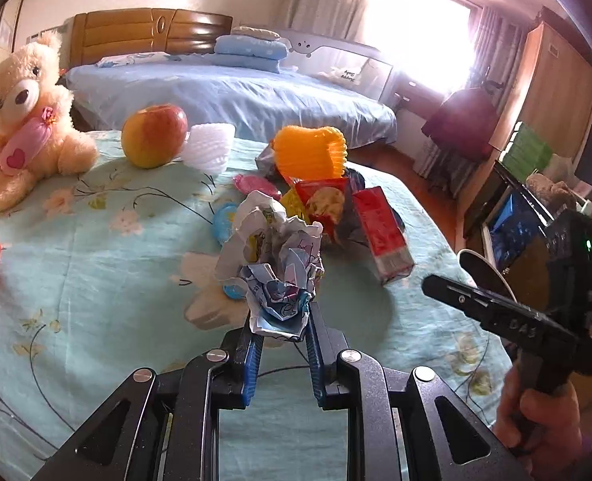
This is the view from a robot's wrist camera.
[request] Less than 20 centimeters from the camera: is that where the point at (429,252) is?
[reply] no
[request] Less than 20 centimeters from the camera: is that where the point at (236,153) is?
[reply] no
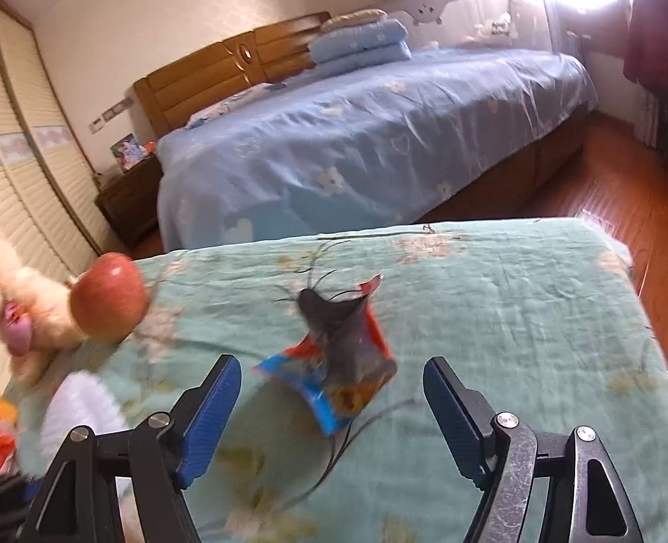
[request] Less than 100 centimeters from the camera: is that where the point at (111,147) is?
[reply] no
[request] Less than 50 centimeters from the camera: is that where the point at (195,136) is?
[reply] no
